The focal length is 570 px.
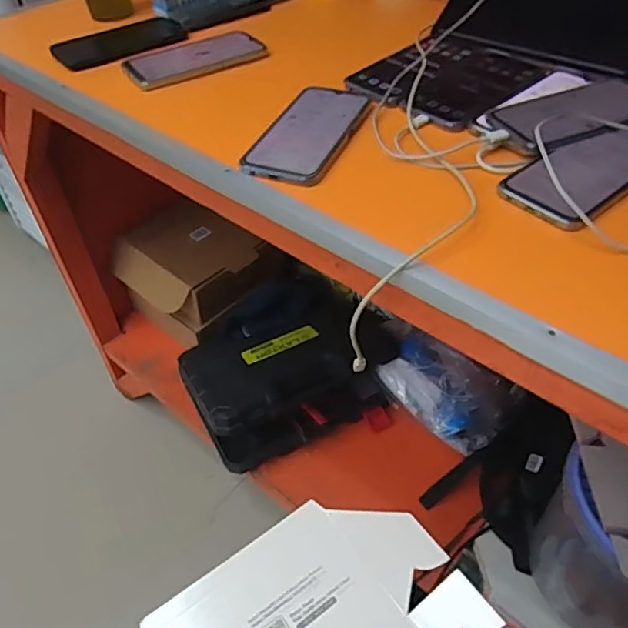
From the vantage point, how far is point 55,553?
1221mm

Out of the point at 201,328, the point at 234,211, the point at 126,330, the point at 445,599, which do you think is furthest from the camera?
the point at 126,330

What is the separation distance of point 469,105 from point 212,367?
2.232 feet

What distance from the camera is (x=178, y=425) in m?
1.259

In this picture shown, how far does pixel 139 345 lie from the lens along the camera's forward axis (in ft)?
4.125

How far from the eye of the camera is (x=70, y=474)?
1.454 m

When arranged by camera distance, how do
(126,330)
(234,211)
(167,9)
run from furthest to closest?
1. (126,330)
2. (167,9)
3. (234,211)

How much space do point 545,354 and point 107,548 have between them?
1073 mm

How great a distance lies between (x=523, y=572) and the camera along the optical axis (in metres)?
0.856

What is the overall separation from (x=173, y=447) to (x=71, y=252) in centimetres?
46.2

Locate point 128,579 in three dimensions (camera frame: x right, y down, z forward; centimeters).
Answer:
(-36.5, 52.2, 112.8)

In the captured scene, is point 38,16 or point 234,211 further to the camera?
point 38,16

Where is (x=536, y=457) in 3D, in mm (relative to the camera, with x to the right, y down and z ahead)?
(363, 235, 938)

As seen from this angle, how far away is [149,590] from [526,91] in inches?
41.67

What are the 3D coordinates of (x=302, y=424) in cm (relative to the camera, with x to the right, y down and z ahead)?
(-2.1, 20.5, 106.2)

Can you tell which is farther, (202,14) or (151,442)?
(151,442)

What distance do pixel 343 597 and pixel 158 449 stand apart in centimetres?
87.0

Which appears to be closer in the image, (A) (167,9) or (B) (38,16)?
(A) (167,9)

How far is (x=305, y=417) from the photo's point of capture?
1.068 metres

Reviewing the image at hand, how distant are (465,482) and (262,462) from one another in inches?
14.05

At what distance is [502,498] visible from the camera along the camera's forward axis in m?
0.938

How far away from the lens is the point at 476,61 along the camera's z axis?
2.176 feet

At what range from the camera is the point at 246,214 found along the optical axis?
551 millimetres
